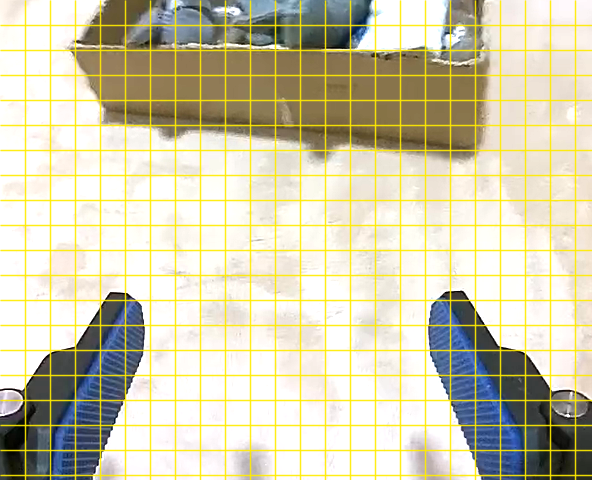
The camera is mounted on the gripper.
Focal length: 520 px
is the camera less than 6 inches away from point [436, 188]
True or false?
false
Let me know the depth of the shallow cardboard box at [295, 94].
The distance from the camera to the shallow cardboard box at [295, 94] is 11.1 inches.
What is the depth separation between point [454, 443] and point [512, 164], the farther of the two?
The camera's distance to point [512, 164] is greater than its distance to point [454, 443] by 2.4 inches.
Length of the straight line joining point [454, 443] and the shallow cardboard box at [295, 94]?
The estimated distance from the shallow cardboard box at [295, 94] to point [454, 443] is 7.8 inches.
